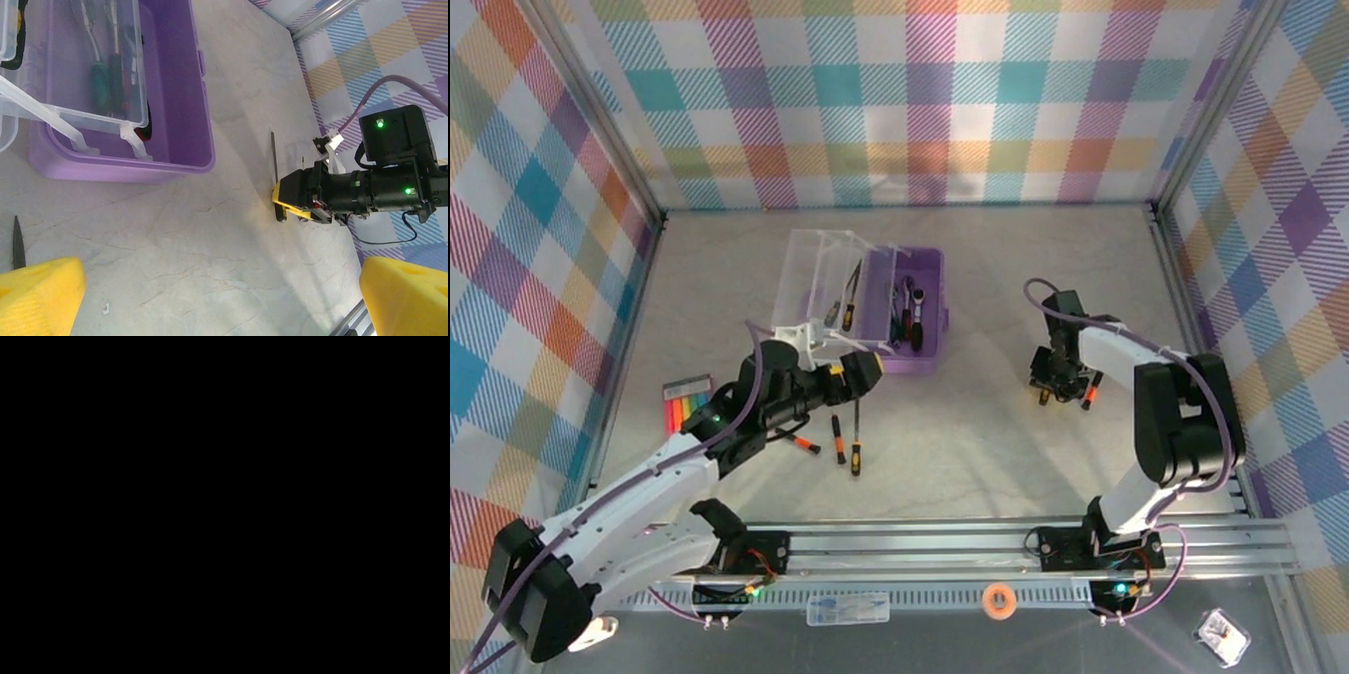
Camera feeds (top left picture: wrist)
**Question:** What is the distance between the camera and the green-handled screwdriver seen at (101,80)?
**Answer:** Around 10.8 in.

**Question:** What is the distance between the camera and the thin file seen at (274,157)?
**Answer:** Around 19.8 in.

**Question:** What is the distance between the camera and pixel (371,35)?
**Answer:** Around 27.5 in.

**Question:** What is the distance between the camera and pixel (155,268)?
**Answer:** Around 10.8 in.

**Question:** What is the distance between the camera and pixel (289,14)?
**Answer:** Around 29.5 in.

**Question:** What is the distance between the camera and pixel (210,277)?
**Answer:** Around 12.5 in.

